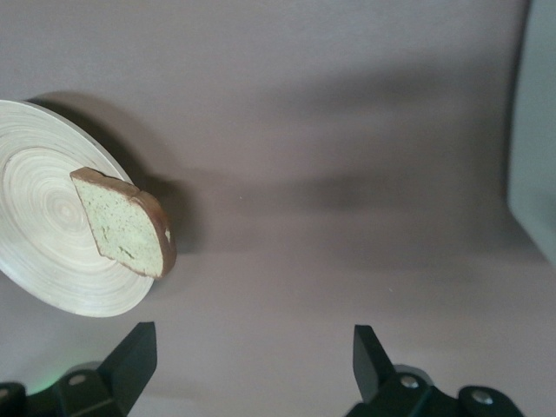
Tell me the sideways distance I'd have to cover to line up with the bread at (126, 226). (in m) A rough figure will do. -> 0.15 to the left
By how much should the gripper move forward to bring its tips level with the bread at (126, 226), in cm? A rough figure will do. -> 20
